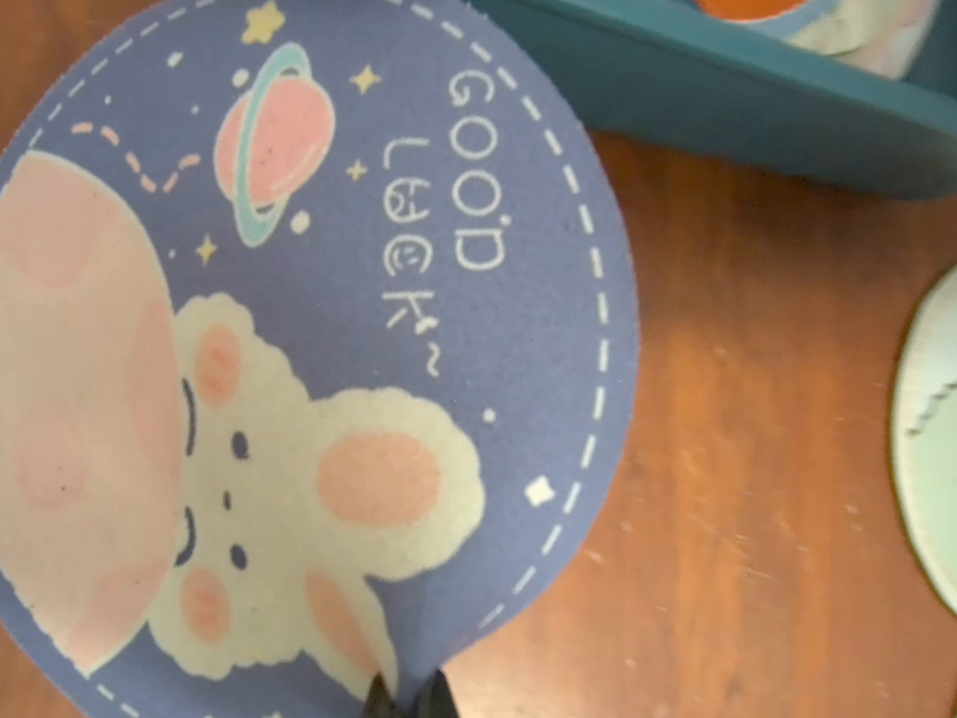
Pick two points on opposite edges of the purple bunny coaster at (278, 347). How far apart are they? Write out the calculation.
True span ≈ 13.3 cm
Edges: (36, 108), (523, 608)
Span in pixels = √((523 - 36)² + (608 - 108)²) = 698 px
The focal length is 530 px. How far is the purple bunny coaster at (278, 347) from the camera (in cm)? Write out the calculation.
Distance = focal length × true span / span in pixels = 530 × 13.3 / 698 = 10.1 cm
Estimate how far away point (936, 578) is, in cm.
24.5
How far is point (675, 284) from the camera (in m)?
0.209
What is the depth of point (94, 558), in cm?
10.6
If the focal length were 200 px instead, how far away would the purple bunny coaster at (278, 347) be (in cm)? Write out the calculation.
Distance = focal length × true span / span in pixels = 200 × 13.3 / 698 = 3.8 cm
